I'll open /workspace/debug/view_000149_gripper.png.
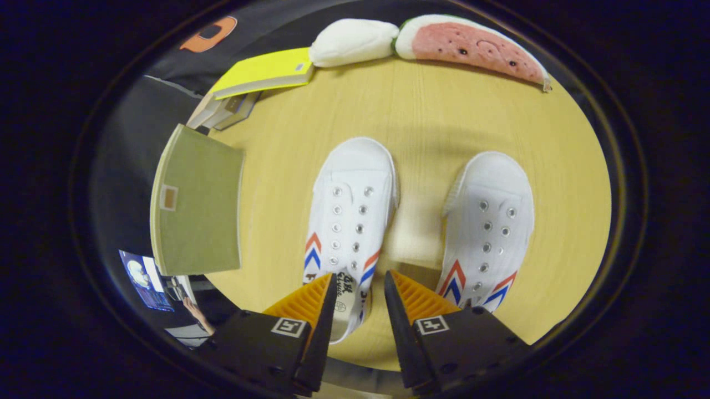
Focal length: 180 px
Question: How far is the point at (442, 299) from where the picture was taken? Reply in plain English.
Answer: It's roughly 0.089 m from the lens.

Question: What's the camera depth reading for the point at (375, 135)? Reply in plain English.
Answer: The camera is 0.204 m from the point at (375, 135).

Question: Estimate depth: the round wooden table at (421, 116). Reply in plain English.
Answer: Approximately 0.188 m.

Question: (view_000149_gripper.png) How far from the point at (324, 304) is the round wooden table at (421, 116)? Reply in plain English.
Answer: Somewhere around 0.240 m.

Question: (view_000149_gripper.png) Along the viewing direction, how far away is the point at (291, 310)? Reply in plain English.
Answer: Roughly 0.080 m from the viewpoint.

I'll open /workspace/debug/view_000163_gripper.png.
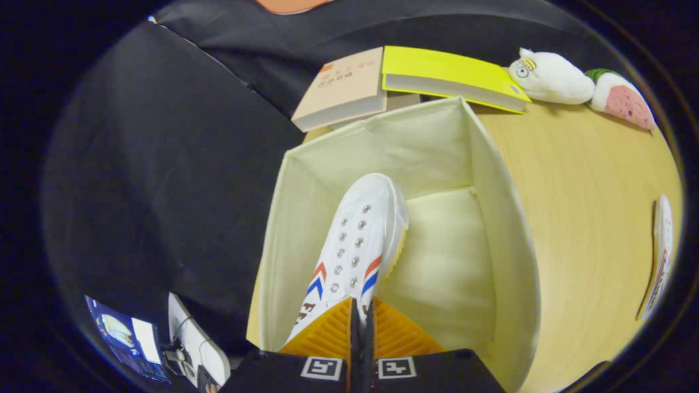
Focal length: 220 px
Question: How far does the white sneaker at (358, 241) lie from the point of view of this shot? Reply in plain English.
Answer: 0.152 m.

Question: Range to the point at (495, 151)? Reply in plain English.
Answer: The depth is 0.111 m.

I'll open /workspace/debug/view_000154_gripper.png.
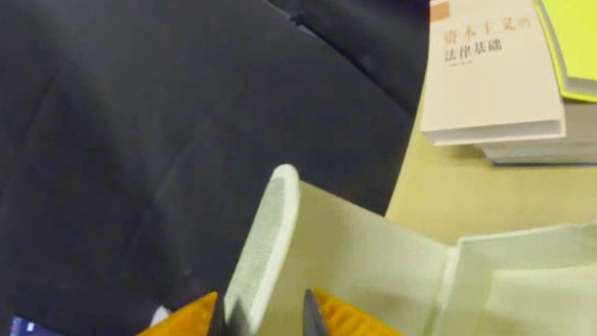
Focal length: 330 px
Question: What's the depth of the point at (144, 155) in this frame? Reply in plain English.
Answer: I'd say 0.652 m.

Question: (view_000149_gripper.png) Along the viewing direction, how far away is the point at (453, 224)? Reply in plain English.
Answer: The depth is 0.137 m.

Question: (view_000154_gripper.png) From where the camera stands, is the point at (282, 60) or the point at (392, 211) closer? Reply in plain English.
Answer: Should be the point at (392, 211).

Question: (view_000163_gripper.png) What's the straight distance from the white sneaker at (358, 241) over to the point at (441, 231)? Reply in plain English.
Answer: That's roughly 0.151 m.

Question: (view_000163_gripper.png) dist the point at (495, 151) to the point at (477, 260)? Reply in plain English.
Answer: Around 0.169 m.

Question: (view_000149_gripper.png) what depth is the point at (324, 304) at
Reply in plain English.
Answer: 0.093 m, roughly.

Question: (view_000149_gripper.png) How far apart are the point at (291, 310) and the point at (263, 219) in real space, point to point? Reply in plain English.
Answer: Best guess: 0.206 m.

